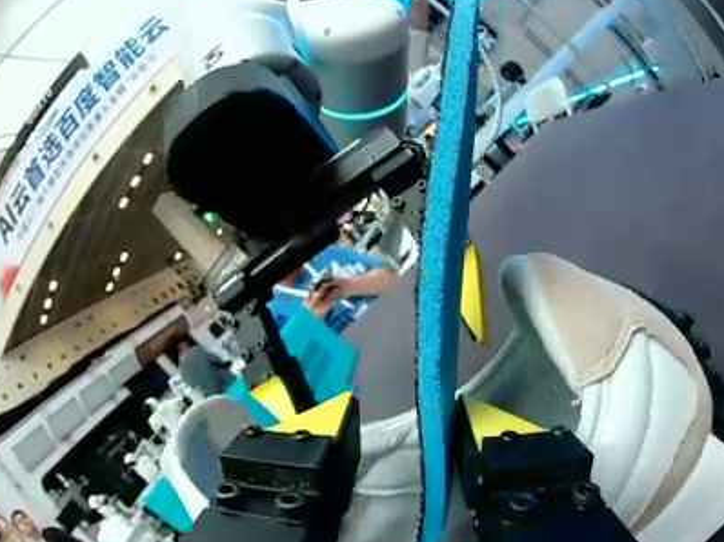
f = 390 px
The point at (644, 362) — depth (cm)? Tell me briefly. About 7.3 cm from the camera.
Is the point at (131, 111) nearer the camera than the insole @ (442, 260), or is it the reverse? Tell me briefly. It looks like the insole @ (442, 260) is nearer.
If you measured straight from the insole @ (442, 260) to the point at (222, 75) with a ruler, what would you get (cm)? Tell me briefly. roughly 13.0 cm
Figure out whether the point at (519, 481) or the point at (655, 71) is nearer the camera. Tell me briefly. I'd say the point at (519, 481).
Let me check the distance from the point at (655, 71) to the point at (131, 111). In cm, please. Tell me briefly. roughly 732.4 cm
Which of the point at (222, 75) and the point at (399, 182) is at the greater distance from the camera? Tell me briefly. The point at (399, 182) is the more distant one.
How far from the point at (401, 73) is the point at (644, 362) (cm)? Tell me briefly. My estimate is 32.2 cm.
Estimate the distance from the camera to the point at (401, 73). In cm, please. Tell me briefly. 32.0 cm from the camera.
